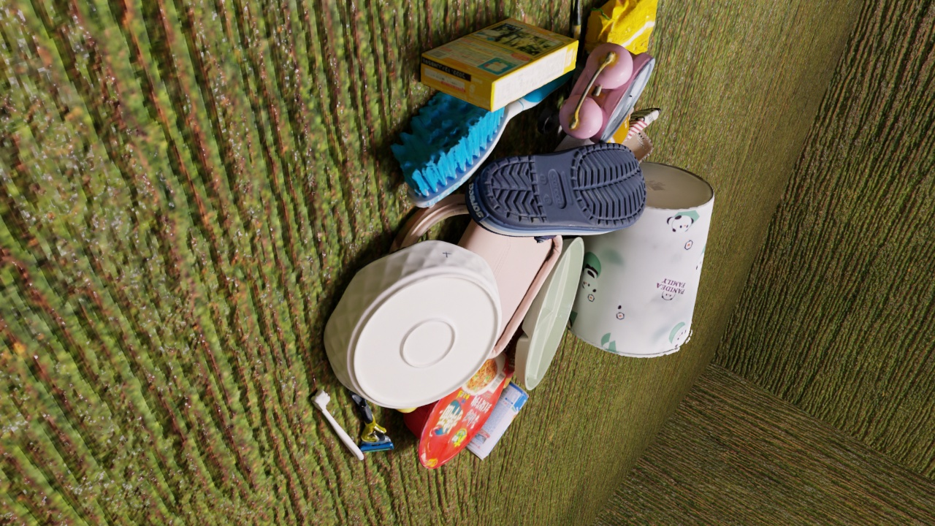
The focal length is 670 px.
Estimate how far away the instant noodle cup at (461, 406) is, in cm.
93.7
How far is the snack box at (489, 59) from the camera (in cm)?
64.0
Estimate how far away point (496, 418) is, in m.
1.109
